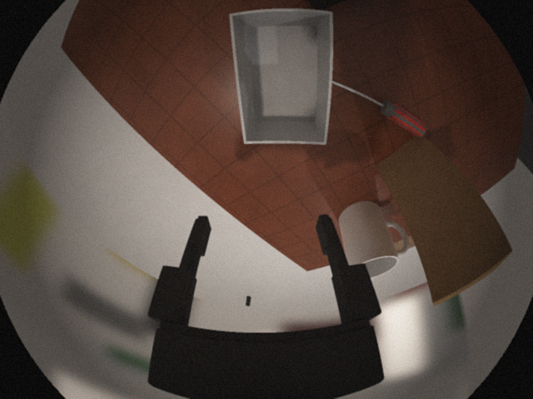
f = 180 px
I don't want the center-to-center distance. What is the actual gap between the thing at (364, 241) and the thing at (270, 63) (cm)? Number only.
15.3
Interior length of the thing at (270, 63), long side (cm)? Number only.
11.1
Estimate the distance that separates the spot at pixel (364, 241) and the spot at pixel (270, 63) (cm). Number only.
25.0
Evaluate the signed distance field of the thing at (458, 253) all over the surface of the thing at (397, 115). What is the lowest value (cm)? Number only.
0.5
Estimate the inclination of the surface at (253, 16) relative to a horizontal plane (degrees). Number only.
89
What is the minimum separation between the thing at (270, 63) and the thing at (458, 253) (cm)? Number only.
10.7
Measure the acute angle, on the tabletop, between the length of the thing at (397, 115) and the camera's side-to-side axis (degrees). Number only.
12
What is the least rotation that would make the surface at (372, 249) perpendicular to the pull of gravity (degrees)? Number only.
90
